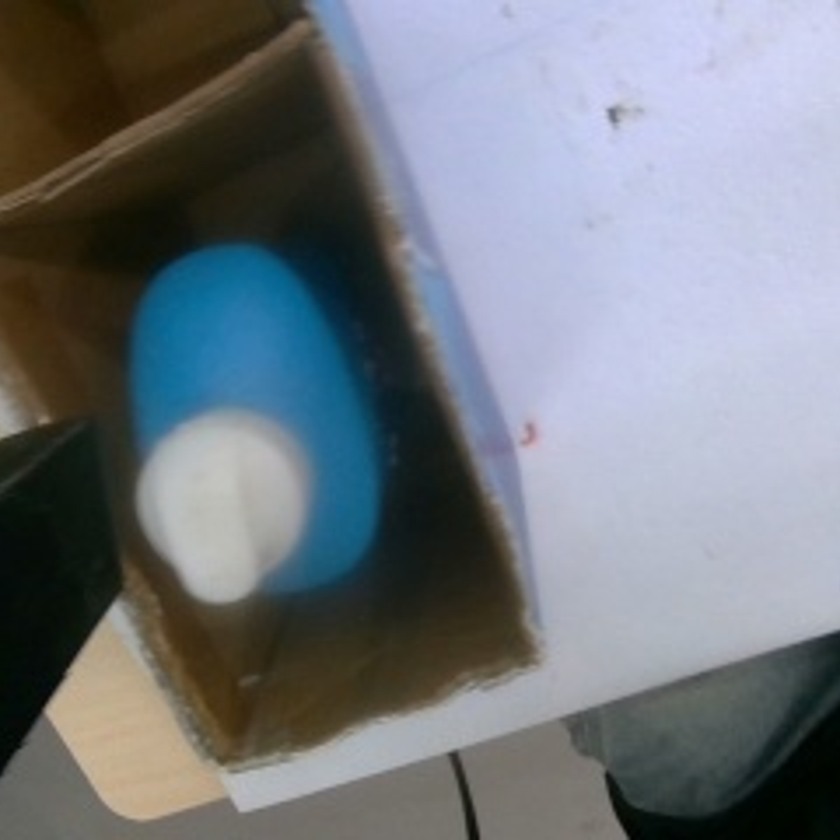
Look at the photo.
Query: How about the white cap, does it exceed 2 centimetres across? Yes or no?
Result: Yes.
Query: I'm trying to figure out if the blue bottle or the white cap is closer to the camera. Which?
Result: white cap
